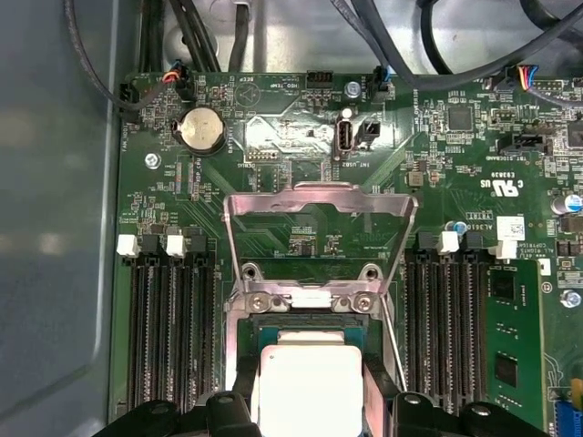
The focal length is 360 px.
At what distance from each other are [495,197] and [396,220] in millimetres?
49

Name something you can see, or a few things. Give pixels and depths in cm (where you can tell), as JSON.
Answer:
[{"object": "thin wire lever", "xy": [393, 344]}, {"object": "green card", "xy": [515, 346], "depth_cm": 14.2}, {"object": "cpu cover", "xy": [319, 193]}]

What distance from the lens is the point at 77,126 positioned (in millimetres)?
141

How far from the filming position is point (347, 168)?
17.1cm

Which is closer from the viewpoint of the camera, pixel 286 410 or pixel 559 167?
pixel 286 410

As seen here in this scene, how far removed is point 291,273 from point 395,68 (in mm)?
99

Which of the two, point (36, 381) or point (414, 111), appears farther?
point (414, 111)

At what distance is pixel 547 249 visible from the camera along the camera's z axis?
0.17 m

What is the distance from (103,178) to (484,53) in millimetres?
201

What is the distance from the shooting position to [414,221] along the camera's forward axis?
16.9cm

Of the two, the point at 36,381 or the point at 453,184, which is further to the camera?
the point at 453,184

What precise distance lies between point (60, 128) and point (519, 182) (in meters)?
0.20

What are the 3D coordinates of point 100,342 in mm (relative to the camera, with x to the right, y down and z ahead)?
(-82, 53, 156)

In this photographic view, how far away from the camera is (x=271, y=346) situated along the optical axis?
14.9 centimetres

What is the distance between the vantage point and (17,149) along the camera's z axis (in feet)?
0.36

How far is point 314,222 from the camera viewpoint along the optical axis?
168mm

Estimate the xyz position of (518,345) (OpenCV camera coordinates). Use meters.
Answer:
(0.090, 0.049, 0.141)

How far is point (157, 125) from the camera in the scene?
0.17 metres
